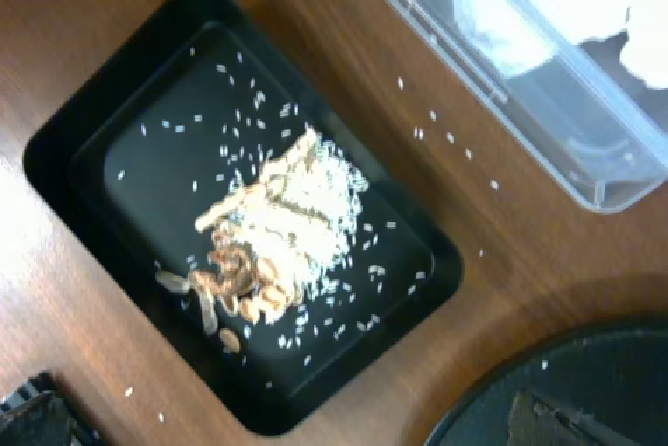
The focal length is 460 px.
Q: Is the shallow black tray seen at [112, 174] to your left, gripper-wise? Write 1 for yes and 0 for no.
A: 1
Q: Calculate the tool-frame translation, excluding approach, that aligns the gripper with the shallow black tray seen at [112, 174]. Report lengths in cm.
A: left by 13.7 cm, down by 2.7 cm
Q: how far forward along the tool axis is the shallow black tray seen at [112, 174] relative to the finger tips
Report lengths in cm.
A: 26.8 cm
